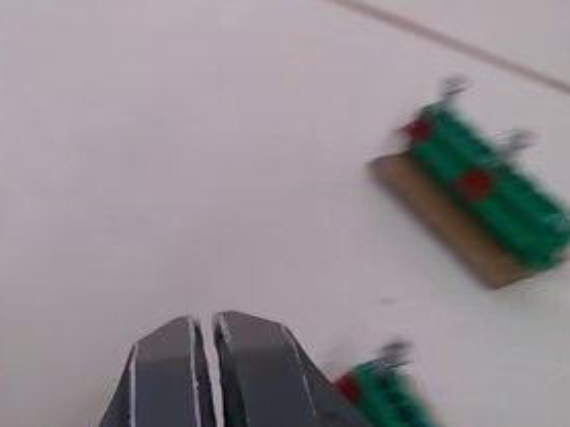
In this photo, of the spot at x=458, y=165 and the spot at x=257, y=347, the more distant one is the spot at x=458, y=165.
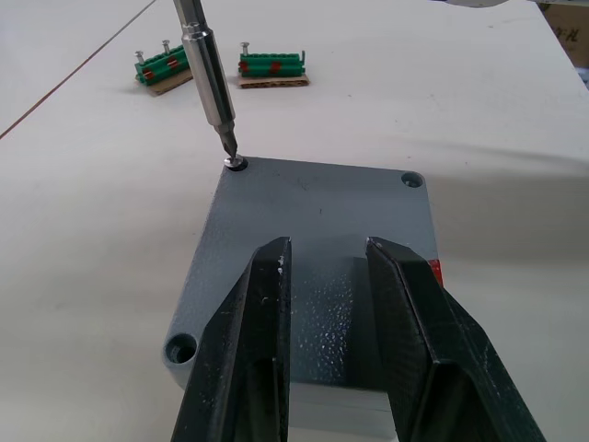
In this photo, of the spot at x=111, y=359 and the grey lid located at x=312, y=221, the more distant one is the spot at x=111, y=359.
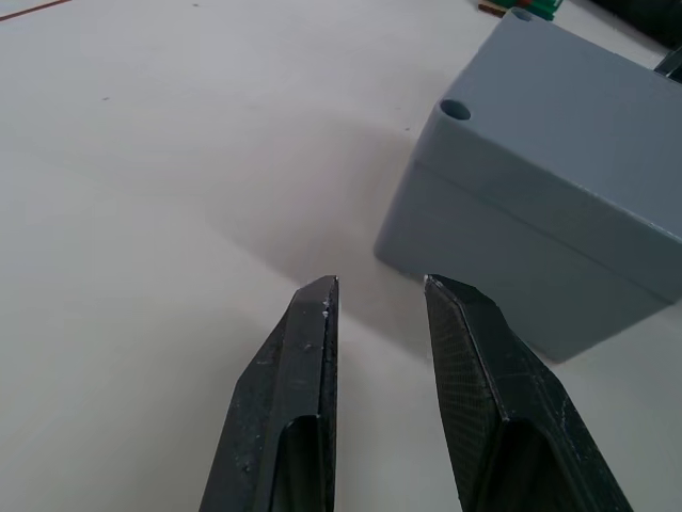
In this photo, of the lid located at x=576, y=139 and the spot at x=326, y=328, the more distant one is the lid located at x=576, y=139.
